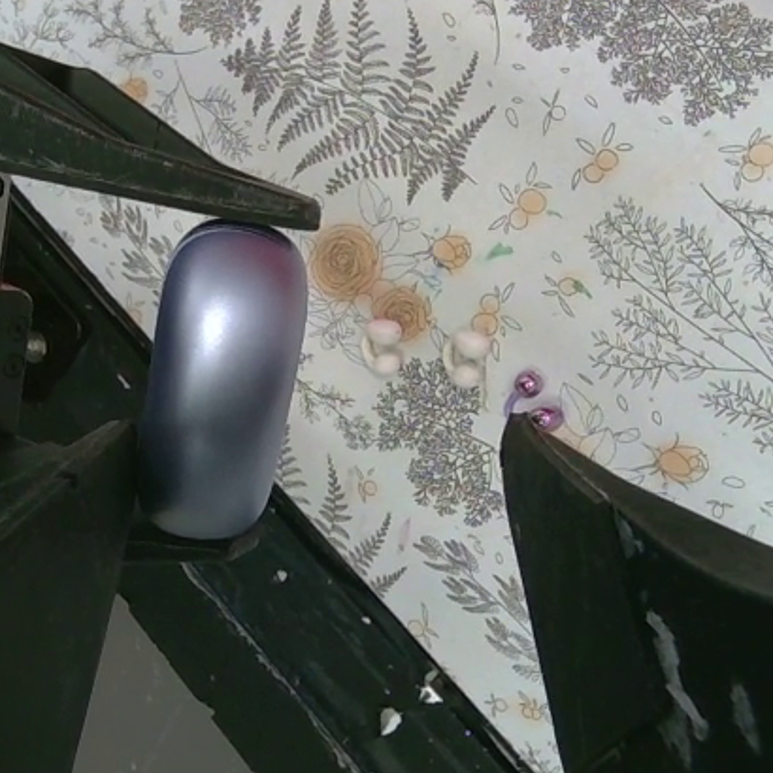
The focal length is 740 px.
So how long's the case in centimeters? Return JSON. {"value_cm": 6.2}
